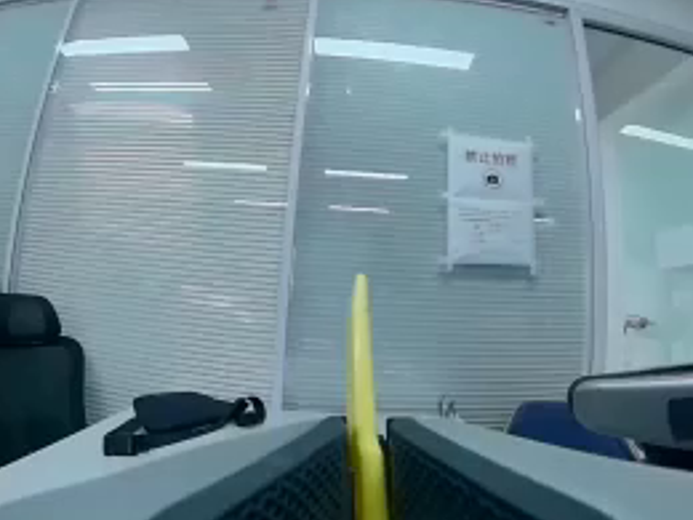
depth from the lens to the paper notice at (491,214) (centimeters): 130.9
